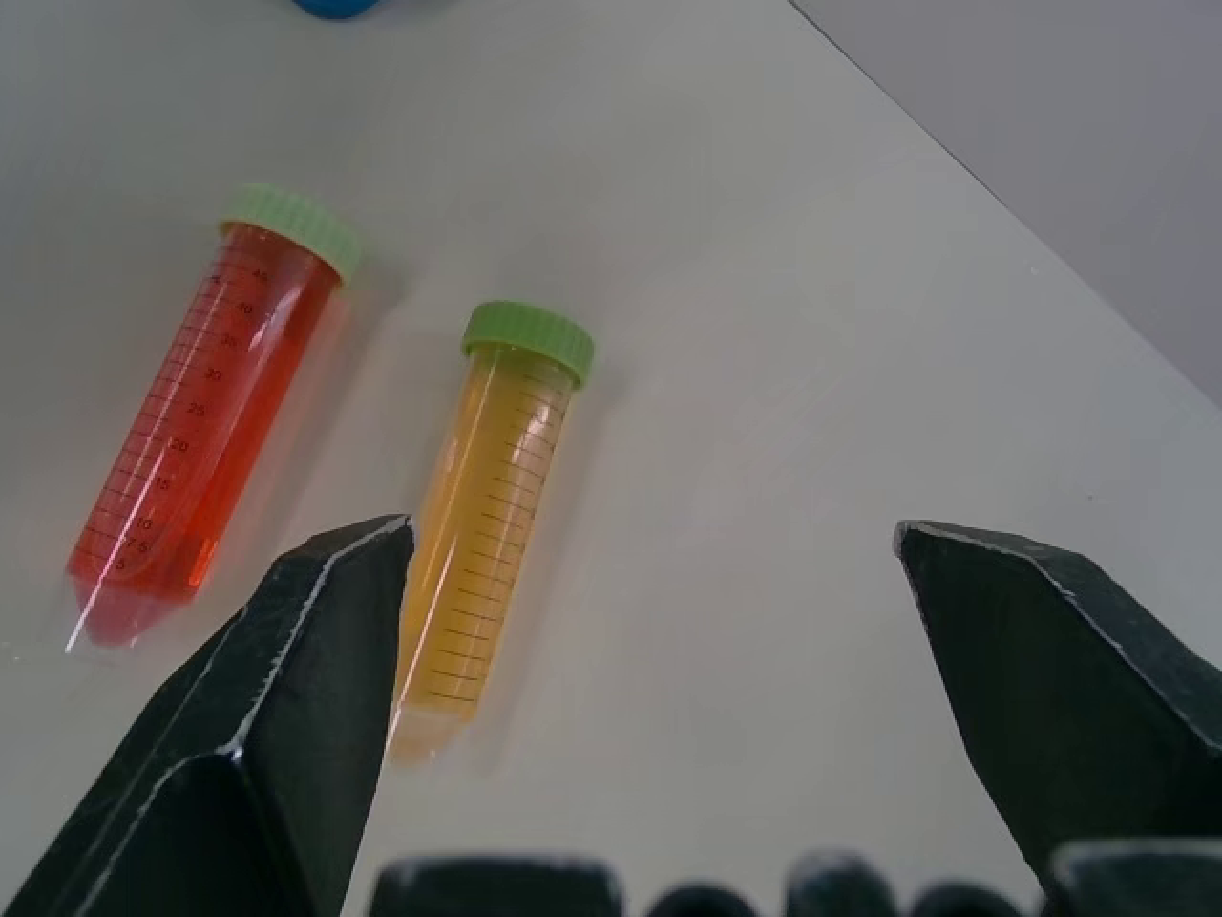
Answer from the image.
> If you measured the red tube located at column 201, row 432 with a tape, what would you get along its longest side (centimetres)? Number only.
11.7
> In this picture, how far from the camera is the yellow tube located at column 487, row 528 (centimetres)? Number only.
19.3
> Please report the distance between the lens and the red tube located at column 201, row 432. In centimetres, please. Number only.
17.8
